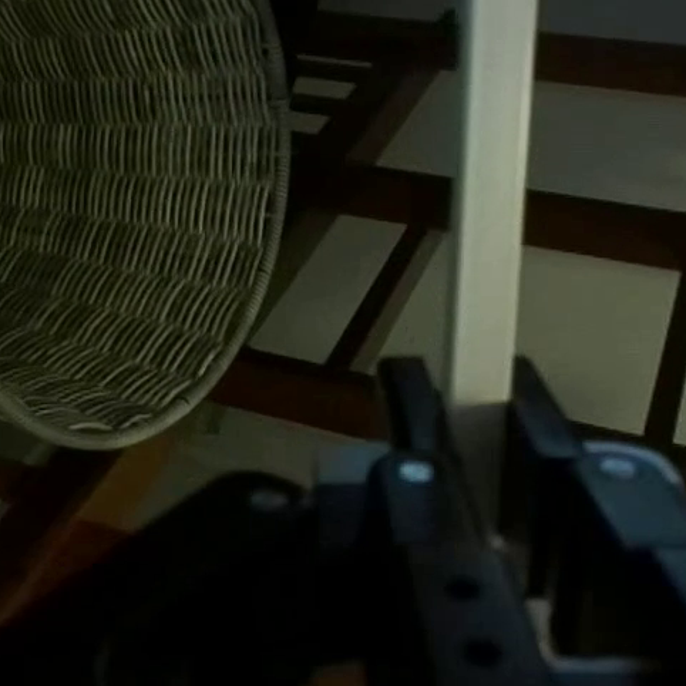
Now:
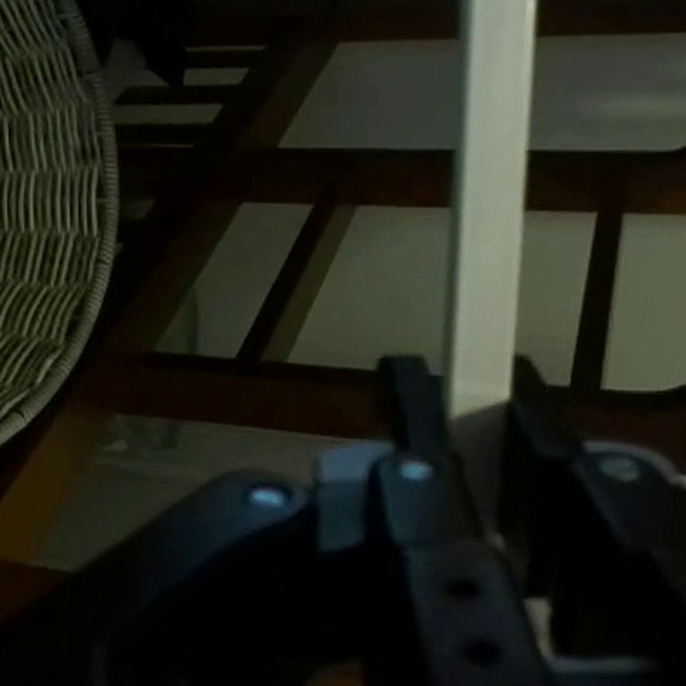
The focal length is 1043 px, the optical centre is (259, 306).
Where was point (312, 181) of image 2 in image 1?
[407, 202]
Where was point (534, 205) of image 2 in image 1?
[620, 256]
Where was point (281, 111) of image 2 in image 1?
[382, 131]
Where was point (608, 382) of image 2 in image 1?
[680, 436]
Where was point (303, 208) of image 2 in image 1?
[397, 227]
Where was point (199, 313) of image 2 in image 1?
[289, 315]
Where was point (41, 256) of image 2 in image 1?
[206, 258]
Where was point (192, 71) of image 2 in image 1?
[303, 80]
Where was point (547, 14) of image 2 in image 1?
[648, 71]
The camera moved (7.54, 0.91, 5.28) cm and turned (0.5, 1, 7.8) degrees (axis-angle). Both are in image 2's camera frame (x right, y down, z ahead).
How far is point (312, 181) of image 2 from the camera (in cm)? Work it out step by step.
Same point in image 1: (407, 202)
Lens distortion: small
Without the rotation = (407, 202) rotated by (-0.5, -1, -7.8) degrees = (374, 194)
Parallax in x = 374 − 312 = 62 px
Pixels from centre = 374 − 259 = 115 px
Depth = (focal length × move right − pixels from centre × move ahead) / parallax = (1043 × 7.54 − 115 × 5.28) / 62 = (7864.22 − 607.2) / 62 = 7257.02 / 62 = 117.0 cm
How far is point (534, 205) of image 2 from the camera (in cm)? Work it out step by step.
Same point in image 1: (620, 256)
Lens distortion: small
Without the rotation = (620, 256) rotated by (-0.5, -1, -7.8) degrees = (590, 218)
Parallax in x = 590 − 534 = 56 px
Pixels from centre = 590 − 259 = 331 px
Depth = (focal length × move right − pixels from centre × move ahead) / parallax = (1043 × 7.54 − 331 × 5.28) / 56 = (7864.22 − 1747.68) / 56 = 6116.54 / 56 = 109.2 cm
